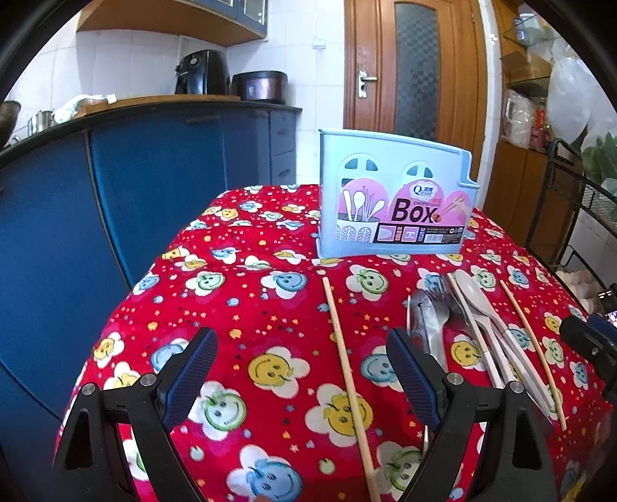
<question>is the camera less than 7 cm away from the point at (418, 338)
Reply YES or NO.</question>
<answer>NO</answer>
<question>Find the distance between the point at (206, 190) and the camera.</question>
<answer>It's 68.1 cm away.</answer>
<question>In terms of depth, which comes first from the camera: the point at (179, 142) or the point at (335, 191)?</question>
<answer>The point at (335, 191) is in front.</answer>
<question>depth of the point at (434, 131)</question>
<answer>Depth: 107.2 cm.</answer>
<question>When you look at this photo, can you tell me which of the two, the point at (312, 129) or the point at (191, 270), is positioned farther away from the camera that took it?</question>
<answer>The point at (312, 129) is more distant.</answer>
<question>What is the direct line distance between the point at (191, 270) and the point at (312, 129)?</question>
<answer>They're about 134.8 cm apart.</answer>
